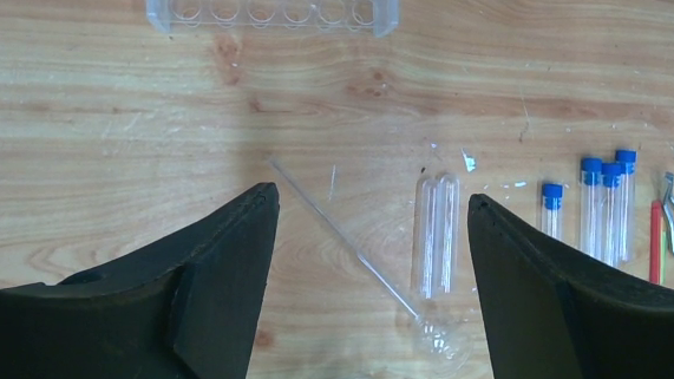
Operator: If the red-handled spatula seen at (655, 239) and the long-necked flask seen at (443, 335) swapped places, which one would move rightward in the picture, the long-necked flask seen at (443, 335) or the red-handled spatula seen at (655, 239)?
Robot: the long-necked flask
Operator: Say someone nudges the red-handled spatula seen at (655, 239) straight toward the middle of the picture. Would it slide right or left?
Robot: left
Operator: If air were blown at the long-necked flask seen at (443, 335) from the outside inward toward the photo's middle, which way would the long-necked flask seen at (443, 335) be pushed, right or left?
Robot: left
